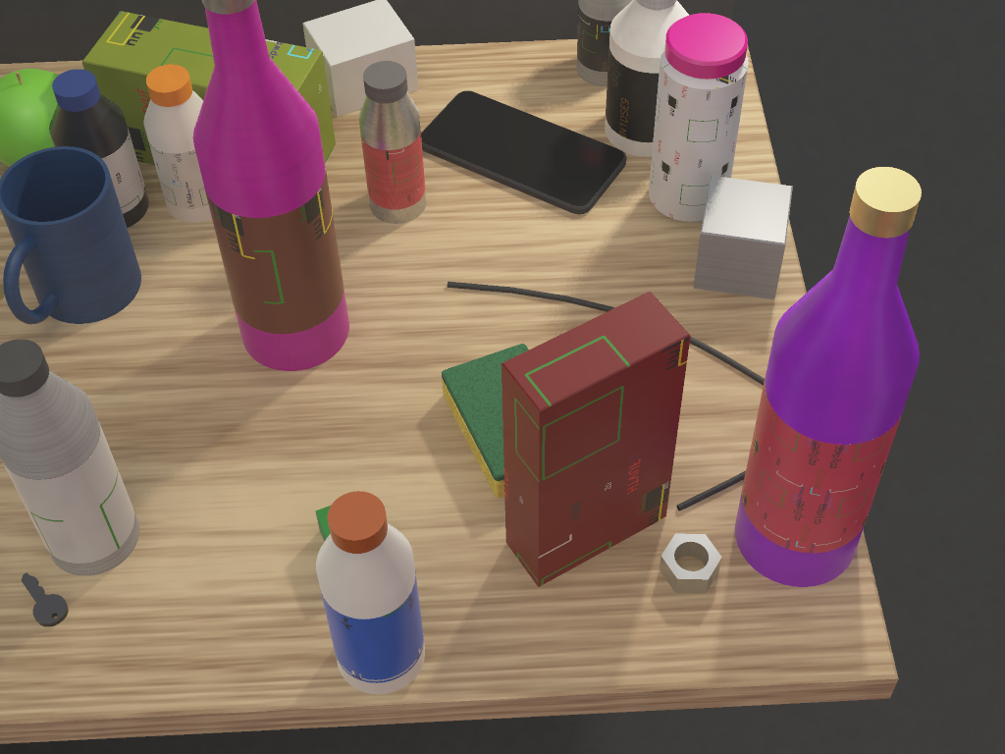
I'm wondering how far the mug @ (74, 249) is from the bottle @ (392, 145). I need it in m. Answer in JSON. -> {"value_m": 0.230}
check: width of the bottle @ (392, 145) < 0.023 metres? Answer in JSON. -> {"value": false}
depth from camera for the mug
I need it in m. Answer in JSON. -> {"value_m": 0.967}
